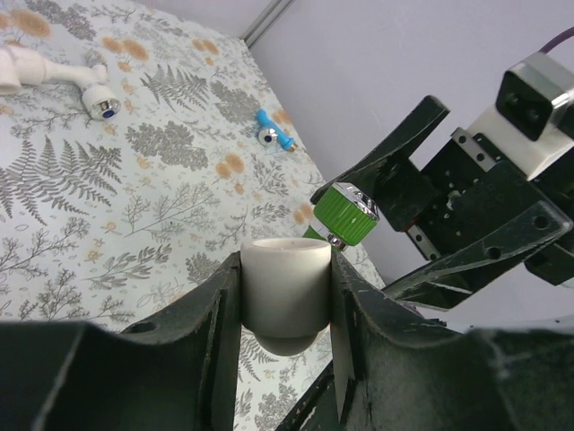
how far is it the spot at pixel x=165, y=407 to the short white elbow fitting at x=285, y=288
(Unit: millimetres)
Roughly 67mm.
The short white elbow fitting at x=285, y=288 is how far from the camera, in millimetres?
Roughly 121mm.
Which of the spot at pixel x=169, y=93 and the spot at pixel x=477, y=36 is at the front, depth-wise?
The spot at pixel x=169, y=93.
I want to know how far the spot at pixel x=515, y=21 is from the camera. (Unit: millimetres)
Roughly 638mm.
